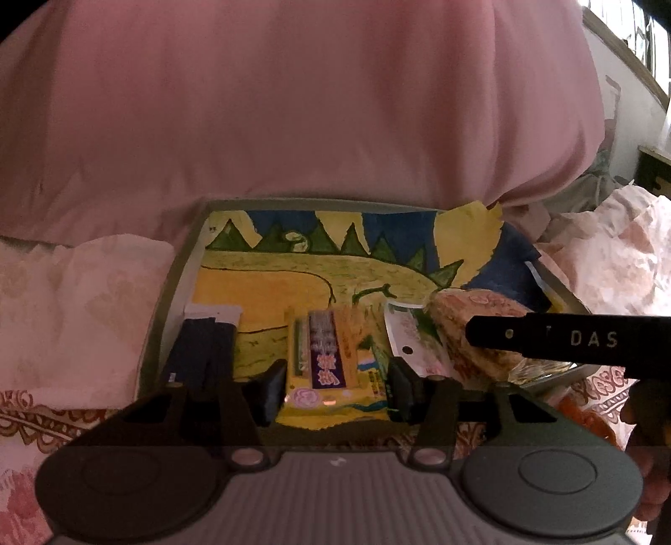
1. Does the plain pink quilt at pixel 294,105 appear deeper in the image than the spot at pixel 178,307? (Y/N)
Y.
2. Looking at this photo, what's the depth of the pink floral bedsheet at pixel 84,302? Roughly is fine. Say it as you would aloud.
Seven inches.
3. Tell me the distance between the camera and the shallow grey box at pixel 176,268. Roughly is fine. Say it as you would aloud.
Nine inches.
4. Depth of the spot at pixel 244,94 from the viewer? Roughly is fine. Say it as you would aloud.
Thirteen inches.
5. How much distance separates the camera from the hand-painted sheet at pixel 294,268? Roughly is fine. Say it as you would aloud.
Eleven inches.
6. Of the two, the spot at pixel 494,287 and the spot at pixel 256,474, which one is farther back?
The spot at pixel 494,287.
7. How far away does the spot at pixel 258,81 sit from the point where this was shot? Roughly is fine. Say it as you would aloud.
Thirteen inches.
